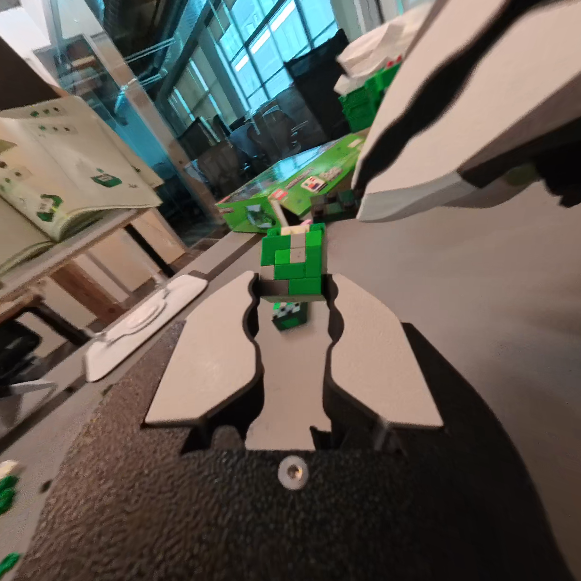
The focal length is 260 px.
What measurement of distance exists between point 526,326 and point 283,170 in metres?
0.48

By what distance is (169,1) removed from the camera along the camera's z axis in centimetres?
395.3

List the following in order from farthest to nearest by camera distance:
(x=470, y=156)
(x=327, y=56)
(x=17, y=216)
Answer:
(x=327, y=56), (x=17, y=216), (x=470, y=156)

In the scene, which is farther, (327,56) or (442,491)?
(327,56)

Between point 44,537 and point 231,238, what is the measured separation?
605 mm

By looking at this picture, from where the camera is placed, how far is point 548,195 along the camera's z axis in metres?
0.23

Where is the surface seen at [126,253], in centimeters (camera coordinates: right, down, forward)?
(-213.6, -48.0, 336.6)

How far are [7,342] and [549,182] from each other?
1.93m

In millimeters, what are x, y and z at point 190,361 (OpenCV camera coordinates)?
(-30, 21, 77)

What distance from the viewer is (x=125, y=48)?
4107mm

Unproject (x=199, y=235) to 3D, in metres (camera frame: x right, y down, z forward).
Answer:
(-1.451, -0.878, 4.119)

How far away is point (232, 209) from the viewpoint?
1.851 ft

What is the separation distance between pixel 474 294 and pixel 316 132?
3.82 metres

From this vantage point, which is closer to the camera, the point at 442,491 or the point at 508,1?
the point at 442,491

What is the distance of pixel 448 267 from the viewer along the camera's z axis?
0.22 meters

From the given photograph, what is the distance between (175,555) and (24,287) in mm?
454

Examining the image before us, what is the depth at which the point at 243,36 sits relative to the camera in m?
4.60

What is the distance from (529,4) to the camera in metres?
0.08

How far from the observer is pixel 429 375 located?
0.07 metres

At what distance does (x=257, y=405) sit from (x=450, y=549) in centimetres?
5.0

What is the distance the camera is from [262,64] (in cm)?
472.2

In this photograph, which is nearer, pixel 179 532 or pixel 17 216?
pixel 179 532

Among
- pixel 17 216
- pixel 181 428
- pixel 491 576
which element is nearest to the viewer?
pixel 491 576
